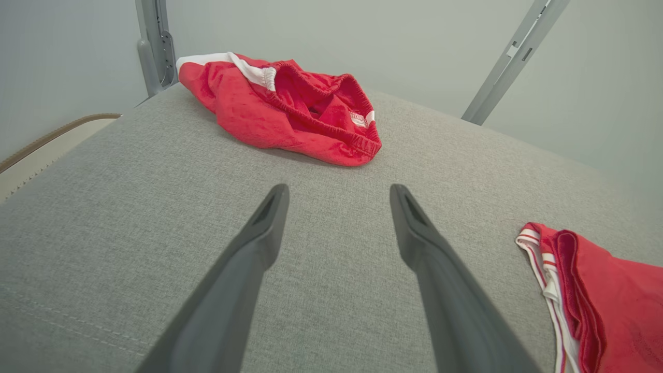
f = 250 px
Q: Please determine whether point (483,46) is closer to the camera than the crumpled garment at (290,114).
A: No.
